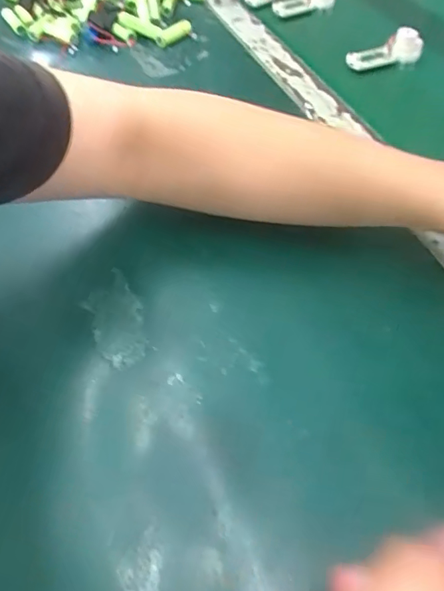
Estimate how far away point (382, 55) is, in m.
0.539
